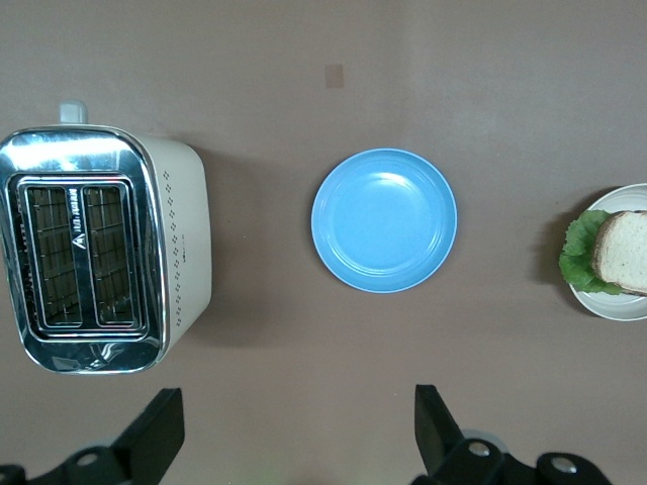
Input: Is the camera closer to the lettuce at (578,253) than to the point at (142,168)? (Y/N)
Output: N.
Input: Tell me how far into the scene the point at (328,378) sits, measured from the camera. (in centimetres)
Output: From the lens, the point at (328,378) is about 60.0 centimetres away.
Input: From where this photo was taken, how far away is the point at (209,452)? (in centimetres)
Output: Along the camera's viewing axis, the point at (209,452) is 62.3 centimetres out.
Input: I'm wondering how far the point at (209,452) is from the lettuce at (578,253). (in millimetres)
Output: The Euclidean distance from the lettuce at (578,253) to the point at (209,452) measures 625 millimetres.
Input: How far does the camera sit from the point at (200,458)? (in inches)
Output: The estimated depth of the point at (200,458) from the camera is 24.6 inches.
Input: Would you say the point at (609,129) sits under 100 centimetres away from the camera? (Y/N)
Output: Y.
